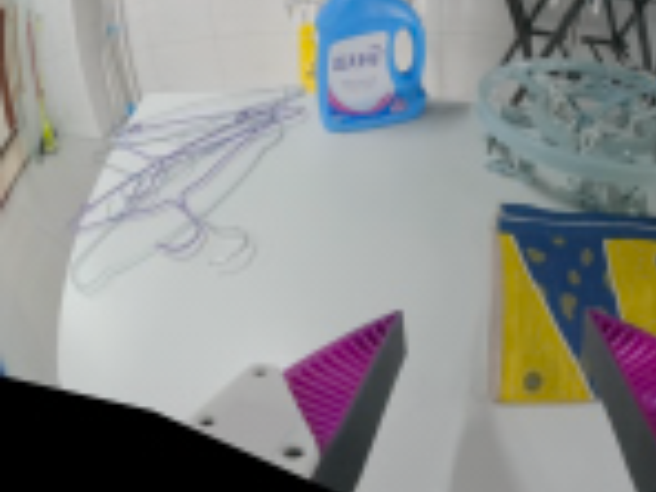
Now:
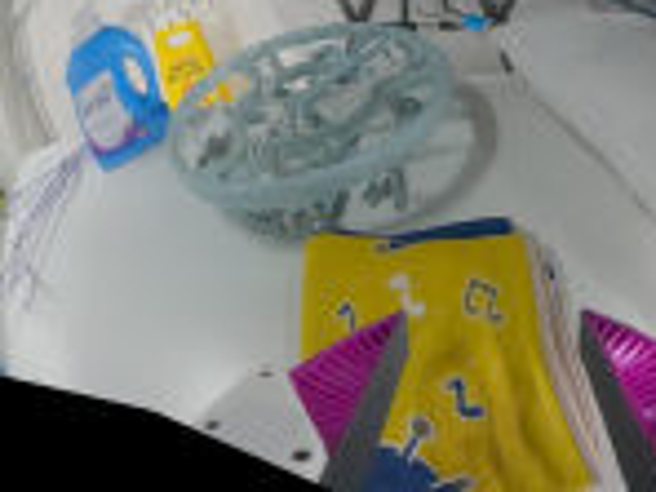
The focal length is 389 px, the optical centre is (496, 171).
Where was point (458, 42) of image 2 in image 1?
hidden
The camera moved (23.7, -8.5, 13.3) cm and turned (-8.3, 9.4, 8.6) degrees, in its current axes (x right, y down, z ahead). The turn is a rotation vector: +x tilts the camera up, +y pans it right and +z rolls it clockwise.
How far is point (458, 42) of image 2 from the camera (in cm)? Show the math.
Same point in image 1: hidden, so can't triangulate
Depth by eye ≈ 138.4 cm
